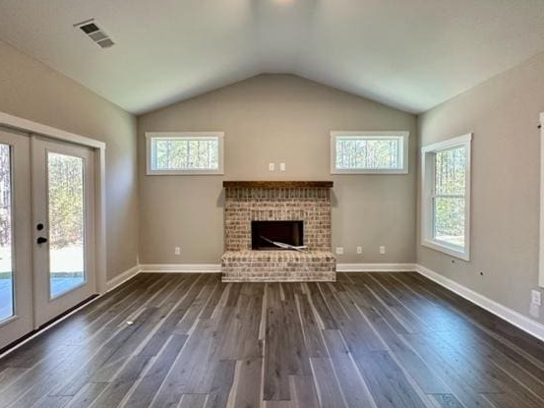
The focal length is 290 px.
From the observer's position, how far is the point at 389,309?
10.8 ft

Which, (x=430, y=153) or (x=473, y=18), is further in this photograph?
(x=430, y=153)

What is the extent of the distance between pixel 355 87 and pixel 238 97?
1875 millimetres

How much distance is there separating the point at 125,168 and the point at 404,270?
4.73 metres

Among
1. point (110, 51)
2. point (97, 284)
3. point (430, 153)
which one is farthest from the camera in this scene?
point (430, 153)

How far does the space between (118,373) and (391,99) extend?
15.5 ft

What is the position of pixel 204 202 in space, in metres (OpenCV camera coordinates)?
(-1.13, -0.04, 4.77)

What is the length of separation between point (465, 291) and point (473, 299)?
155 mm

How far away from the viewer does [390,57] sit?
3363mm

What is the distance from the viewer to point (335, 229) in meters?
4.82

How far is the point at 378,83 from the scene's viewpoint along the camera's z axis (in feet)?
13.3

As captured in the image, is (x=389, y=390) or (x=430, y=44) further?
(x=430, y=44)

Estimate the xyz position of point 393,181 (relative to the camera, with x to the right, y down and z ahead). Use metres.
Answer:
(2.03, -0.38, 4.81)

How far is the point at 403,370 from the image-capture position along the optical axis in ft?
7.07

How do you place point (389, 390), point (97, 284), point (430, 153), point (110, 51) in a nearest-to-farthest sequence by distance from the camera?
point (389, 390), point (110, 51), point (97, 284), point (430, 153)

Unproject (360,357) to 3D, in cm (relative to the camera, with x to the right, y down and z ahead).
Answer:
(70, 121, 232)

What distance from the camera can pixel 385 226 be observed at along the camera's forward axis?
4.83 m

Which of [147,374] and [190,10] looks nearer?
[147,374]

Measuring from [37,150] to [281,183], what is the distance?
3018 mm

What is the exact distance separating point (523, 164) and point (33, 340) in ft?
15.8

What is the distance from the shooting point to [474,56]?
9.48ft

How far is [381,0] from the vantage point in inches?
98.5

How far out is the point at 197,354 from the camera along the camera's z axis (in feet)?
7.73
